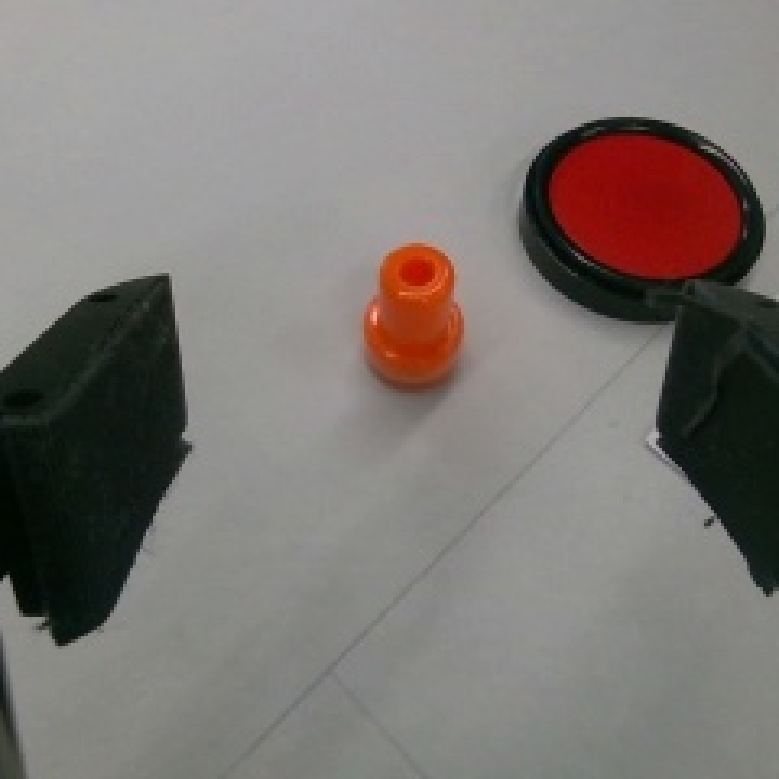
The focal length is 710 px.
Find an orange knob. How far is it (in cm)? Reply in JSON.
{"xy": [413, 329], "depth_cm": 17.0}
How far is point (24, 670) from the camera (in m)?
0.154
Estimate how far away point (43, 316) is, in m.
0.197
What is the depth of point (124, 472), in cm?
9.0
